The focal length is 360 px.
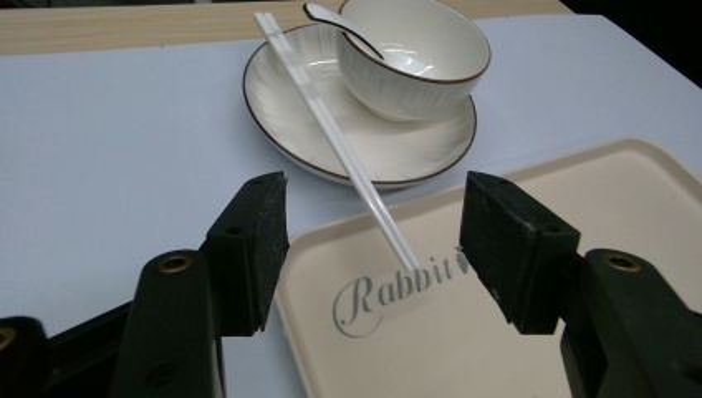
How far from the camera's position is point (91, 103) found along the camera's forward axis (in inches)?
10.20

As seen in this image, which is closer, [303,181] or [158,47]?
[303,181]

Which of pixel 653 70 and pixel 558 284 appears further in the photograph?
pixel 653 70

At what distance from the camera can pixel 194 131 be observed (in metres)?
0.26

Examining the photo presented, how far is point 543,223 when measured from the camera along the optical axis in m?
0.08

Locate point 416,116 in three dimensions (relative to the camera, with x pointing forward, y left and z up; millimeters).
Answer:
(264, -48, 60)

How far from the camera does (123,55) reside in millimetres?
295

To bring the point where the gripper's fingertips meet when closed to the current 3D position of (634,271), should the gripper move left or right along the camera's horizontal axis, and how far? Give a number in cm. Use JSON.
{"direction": "right", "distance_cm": 4.5}

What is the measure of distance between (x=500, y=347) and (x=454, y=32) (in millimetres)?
237

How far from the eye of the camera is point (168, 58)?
0.30 m

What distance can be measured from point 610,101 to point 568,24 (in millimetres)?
162

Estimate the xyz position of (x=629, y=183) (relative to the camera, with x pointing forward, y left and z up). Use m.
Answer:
(0.320, -0.251, 0.014)

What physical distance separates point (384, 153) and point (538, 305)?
0.681 feet

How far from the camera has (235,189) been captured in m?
0.24

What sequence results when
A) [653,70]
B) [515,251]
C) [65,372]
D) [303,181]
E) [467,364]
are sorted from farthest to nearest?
[653,70] → [303,181] → [467,364] → [515,251] → [65,372]

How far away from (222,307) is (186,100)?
24.7 centimetres

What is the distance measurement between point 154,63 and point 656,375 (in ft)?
1.15

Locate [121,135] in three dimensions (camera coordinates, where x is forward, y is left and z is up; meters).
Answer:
(0.249, 0.160, 0.045)

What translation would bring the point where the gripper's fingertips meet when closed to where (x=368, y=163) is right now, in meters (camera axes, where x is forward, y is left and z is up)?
(0.158, -0.003, 0.029)

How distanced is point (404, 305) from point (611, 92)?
377 millimetres

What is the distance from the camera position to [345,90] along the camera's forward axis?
31.0cm

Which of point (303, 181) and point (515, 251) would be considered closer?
point (515, 251)

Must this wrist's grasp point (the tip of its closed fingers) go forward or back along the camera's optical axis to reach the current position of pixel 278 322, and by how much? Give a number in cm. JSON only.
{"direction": "forward", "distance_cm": 8.9}

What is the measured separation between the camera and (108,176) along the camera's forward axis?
0.23 meters

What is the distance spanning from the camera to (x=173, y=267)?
0.07m

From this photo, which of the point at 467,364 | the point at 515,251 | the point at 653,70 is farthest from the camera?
the point at 653,70

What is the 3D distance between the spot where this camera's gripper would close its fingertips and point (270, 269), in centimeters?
4.1
